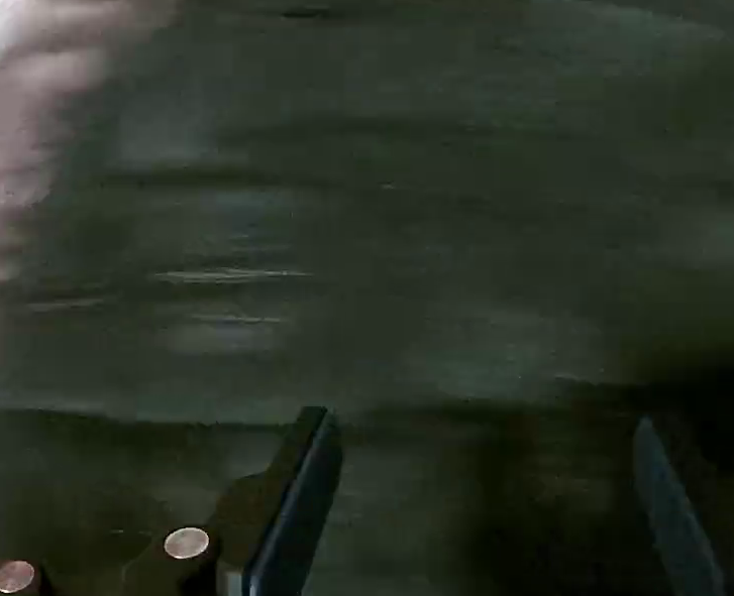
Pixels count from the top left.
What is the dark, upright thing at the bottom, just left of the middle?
It looks like one of the gripper's fingers.
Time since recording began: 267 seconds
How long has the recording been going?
267 seconds
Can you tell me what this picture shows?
A dim, blurry close view of a dark grey-green surface with faint streaks, with two dark gripper fingers at the bottom and a pale pinkish blur in the upper left.
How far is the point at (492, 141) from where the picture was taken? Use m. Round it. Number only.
0.20
